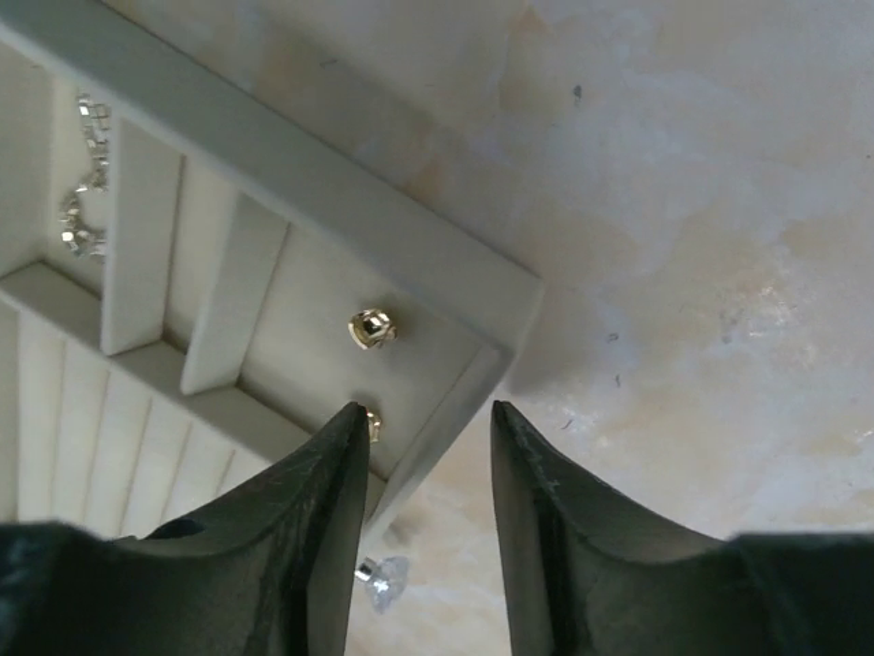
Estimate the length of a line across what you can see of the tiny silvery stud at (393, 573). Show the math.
Real size ~ 1.6 cm
Endpoints: (366, 590), (408, 565)
Size in the image = sqrt((408 - 366)**2 + (590 - 565)**2) = 49 px
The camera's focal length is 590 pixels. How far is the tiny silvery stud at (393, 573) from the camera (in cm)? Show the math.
Depth = focal length * real size / size in the image = 590 * 1.6 / 49 = 19.3 cm
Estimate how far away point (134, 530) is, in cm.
22.3
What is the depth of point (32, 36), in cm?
11.1
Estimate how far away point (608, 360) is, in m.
0.141
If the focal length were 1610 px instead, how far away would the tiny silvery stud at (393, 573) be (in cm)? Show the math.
Depth = focal length * real size / size in the image = 1610 * 1.6 / 49 = 52.6 cm
